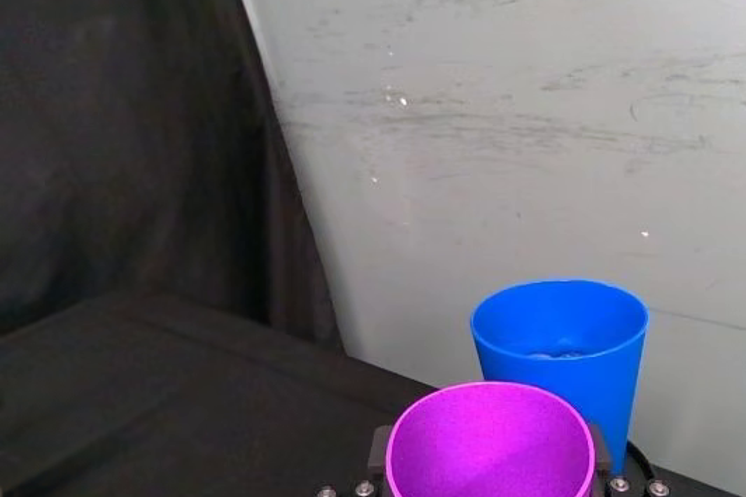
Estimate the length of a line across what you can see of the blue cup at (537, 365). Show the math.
Actual span ~ 5.5 cm
Opposite edges: (478, 355), (636, 382)
Span in the image = sqrt((636 - 478)**2 + (382 - 355)**2) = 160 px
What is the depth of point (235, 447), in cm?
42.8
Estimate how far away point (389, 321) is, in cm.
94.9
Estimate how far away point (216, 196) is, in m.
0.824
